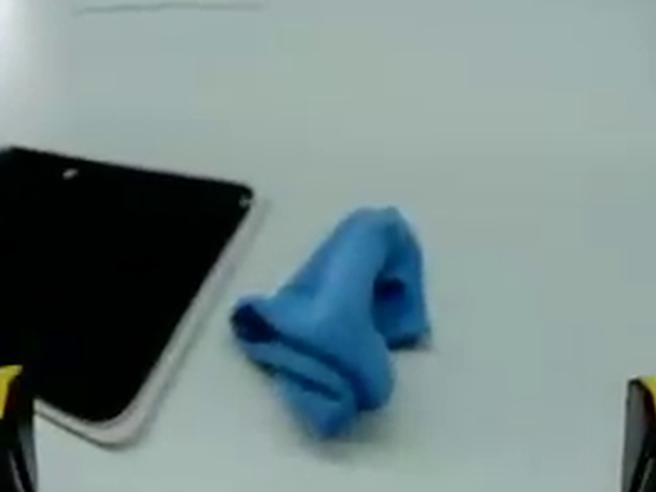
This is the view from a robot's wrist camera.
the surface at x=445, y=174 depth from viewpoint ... 296 mm.
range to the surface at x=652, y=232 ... 247 mm.
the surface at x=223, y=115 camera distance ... 360 mm.
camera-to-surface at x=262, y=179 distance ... 303 mm.
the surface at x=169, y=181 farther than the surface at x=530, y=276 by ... 63 mm.
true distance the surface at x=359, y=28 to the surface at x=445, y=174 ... 245 mm.
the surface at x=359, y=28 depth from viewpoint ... 469 mm.
